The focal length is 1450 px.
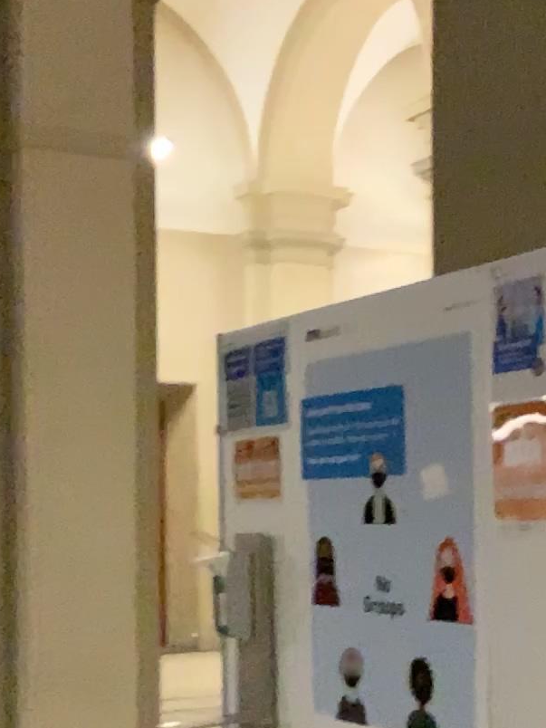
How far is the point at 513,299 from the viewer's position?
2.99m

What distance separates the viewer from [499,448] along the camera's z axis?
2.95 m

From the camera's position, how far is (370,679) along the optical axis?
3444 millimetres

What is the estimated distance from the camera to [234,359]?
4.10 meters

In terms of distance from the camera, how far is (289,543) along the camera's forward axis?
151 inches

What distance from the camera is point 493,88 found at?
10.6ft

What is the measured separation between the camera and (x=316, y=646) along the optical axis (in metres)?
3.70
